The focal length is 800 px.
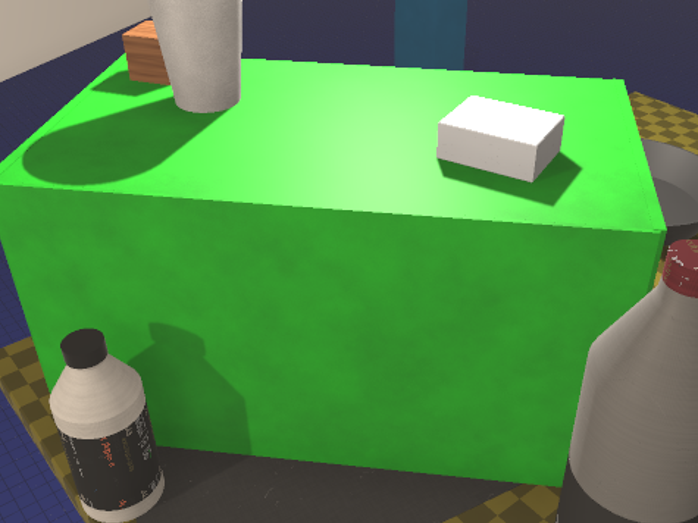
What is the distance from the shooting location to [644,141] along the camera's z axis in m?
1.100

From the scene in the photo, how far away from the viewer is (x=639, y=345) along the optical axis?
413 millimetres

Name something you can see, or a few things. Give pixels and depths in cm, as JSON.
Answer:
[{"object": "cup", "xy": [199, 30], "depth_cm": 63.3}, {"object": "bottle", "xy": [647, 447], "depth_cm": 41.8}]

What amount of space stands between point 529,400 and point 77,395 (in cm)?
33.5

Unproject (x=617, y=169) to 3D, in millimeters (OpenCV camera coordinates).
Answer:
(200, -68, 587)

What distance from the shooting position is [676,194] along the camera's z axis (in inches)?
41.48

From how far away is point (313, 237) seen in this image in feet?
1.847

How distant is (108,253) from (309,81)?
24.9cm

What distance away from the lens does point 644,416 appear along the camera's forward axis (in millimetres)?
410

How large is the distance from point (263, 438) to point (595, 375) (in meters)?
0.340

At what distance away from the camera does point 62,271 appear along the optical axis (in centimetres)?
61.9

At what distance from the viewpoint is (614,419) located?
0.424 metres

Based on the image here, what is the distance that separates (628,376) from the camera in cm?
41.6

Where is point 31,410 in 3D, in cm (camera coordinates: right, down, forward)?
(-29.2, 13.7, 75.8)
